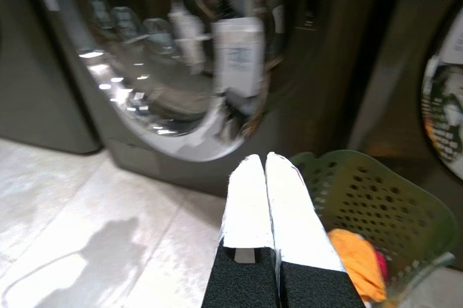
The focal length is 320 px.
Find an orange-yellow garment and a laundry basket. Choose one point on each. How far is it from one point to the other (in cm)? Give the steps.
Orange-yellow garment: at (355, 249), depth ≈ 74.7 cm
Laundry basket: at (367, 201), depth ≈ 74.3 cm
Difference across the image ≈ 11.6 cm
Depth difference = 74.7 − 74.3 = 0.4 cm
Total distance = √(difference across the image² + depth difference²) = √(11.6² + 0.4²) = 11.6 cm
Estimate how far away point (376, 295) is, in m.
0.653
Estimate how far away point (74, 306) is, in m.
0.774
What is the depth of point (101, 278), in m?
0.822
